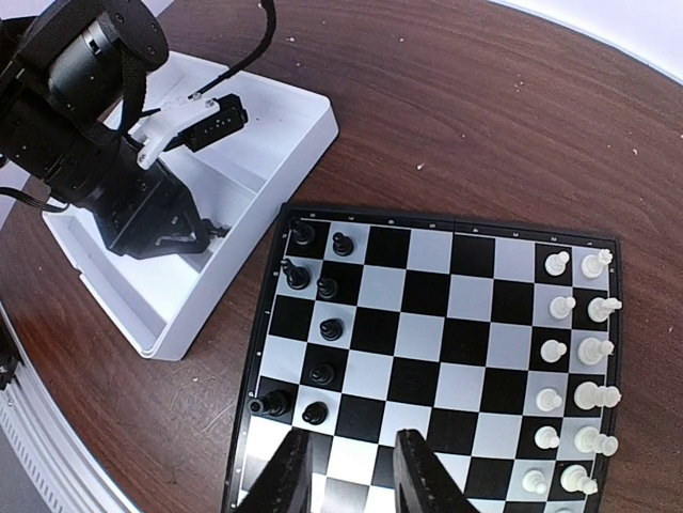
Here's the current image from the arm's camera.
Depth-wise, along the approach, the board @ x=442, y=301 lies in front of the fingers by 15.1 centimeters.
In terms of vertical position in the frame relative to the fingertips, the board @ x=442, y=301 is further up.
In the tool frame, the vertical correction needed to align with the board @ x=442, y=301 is 4.3 centimeters down.
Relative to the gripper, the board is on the right.
